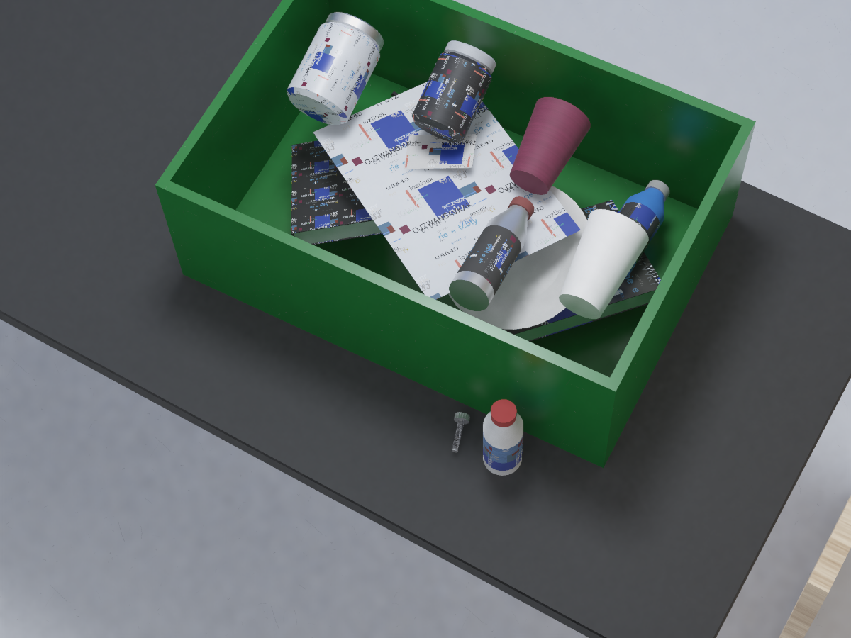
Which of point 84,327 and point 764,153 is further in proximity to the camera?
point 764,153

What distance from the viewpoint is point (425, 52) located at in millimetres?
2292

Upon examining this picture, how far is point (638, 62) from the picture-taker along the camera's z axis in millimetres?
3250

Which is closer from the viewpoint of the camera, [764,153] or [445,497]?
[445,497]

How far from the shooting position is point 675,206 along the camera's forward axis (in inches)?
90.21

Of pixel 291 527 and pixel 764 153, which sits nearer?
pixel 291 527

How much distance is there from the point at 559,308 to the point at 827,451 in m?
0.957

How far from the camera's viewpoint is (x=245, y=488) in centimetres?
287.9

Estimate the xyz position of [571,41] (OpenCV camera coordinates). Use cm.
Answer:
(27.5, -52.1, 327.6)

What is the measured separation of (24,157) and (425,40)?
0.568m

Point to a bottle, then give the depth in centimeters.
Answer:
(492, 256), 202.3 centimeters

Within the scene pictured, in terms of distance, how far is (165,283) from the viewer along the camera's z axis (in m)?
2.263

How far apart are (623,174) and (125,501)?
1066 mm

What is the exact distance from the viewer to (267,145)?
231.8cm

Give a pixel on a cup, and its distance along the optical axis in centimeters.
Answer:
[601, 262], 203.4 centimeters

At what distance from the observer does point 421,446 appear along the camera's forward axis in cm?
214.7

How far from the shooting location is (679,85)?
3.224 metres

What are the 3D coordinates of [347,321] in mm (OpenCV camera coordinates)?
(-95, 3, 2133)

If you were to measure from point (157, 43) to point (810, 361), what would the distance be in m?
0.994
